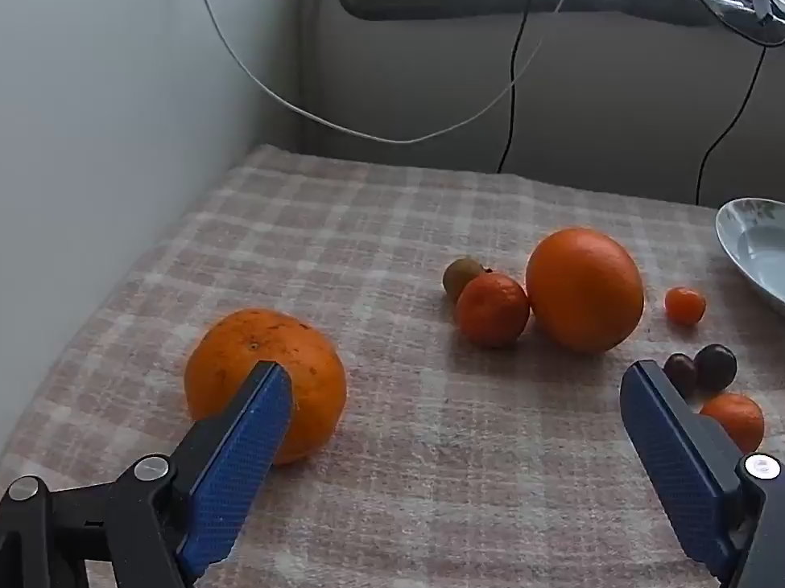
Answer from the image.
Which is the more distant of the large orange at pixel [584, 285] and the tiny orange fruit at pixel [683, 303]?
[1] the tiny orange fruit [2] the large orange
[1] the tiny orange fruit
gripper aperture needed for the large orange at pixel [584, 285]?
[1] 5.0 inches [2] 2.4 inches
[2] 2.4 inches
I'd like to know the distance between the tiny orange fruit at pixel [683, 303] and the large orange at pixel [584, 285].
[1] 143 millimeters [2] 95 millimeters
[2] 95 millimeters
